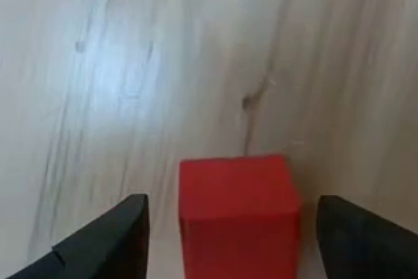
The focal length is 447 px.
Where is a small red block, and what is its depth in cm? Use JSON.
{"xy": [235, 248], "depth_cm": 11.1}
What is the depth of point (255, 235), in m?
0.11
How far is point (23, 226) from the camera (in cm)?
13.3
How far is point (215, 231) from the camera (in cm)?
10.9
